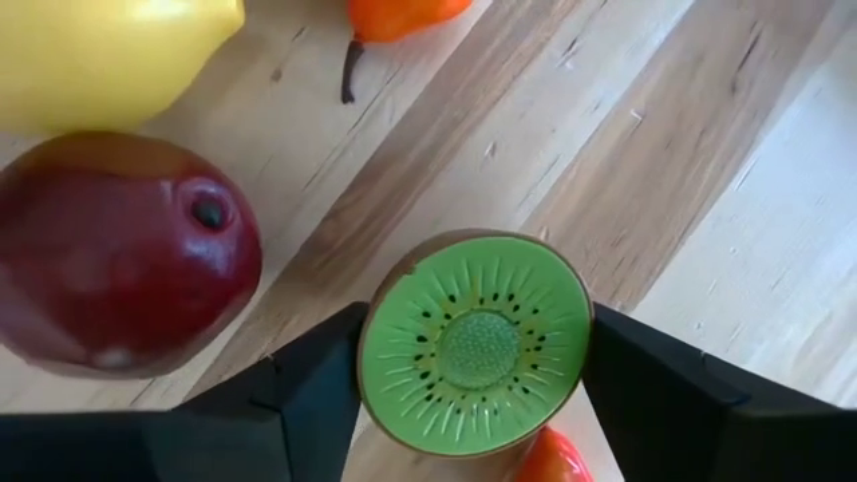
On the horizontal axis of the image, the yellow lemon at pixel (107,54) is positioned relative to the gripper on the left.
To line up with the gripper, the red apple at pixel (114,255) must be moved to the right in this image.
The way the red apple at pixel (114,255) must go, vertically in the frame, to land at the yellow lemon at pixel (107,54) is up.
